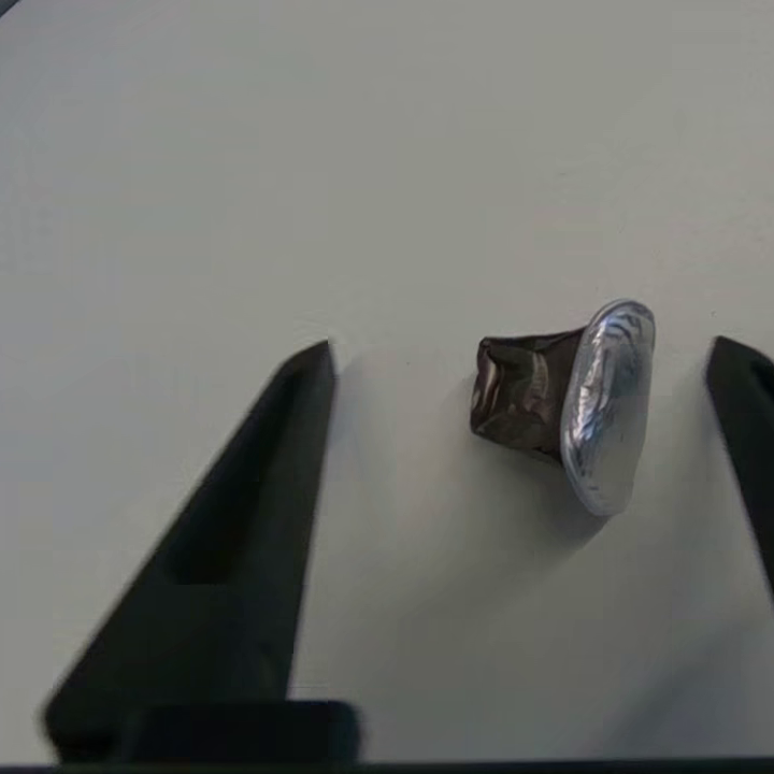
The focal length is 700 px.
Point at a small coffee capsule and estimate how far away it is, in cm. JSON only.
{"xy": [563, 383], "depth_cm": 11.1}
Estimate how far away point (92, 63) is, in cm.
16.2
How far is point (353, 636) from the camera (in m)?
0.135
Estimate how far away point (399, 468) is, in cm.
13.9
